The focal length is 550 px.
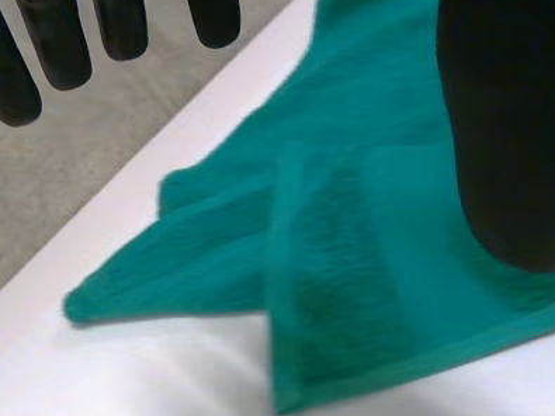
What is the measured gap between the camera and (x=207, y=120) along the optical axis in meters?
0.597

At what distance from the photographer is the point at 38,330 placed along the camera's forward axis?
44.2cm

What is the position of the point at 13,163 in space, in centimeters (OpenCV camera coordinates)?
(-30.0, -5.1, 59.8)

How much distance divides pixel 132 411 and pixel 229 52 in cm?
54.4

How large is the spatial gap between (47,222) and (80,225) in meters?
0.061

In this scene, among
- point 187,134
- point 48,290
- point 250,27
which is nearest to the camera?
point 48,290

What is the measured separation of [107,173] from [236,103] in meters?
0.198

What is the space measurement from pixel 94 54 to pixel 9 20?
3.95 inches

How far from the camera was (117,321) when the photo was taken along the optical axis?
0.374 metres

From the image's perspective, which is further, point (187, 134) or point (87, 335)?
point (187, 134)

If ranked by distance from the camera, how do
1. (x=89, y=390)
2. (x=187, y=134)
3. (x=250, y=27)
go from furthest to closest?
(x=250, y=27) > (x=187, y=134) > (x=89, y=390)

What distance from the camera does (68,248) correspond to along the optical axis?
563 mm

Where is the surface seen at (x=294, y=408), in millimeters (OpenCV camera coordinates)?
(7, 90, 248)

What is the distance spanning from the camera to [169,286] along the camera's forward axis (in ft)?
1.162

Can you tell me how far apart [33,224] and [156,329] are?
35.2 cm

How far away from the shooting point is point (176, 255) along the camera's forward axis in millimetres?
373

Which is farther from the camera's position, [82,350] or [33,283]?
[33,283]

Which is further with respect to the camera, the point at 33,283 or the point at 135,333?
the point at 33,283

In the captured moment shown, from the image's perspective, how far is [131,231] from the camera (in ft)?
1.582

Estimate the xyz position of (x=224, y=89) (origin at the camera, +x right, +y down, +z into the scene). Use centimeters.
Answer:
(-6.4, -14.1, 65.1)

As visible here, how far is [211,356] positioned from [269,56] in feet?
1.380

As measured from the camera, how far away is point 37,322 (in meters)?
0.458

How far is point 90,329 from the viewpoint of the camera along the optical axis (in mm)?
387
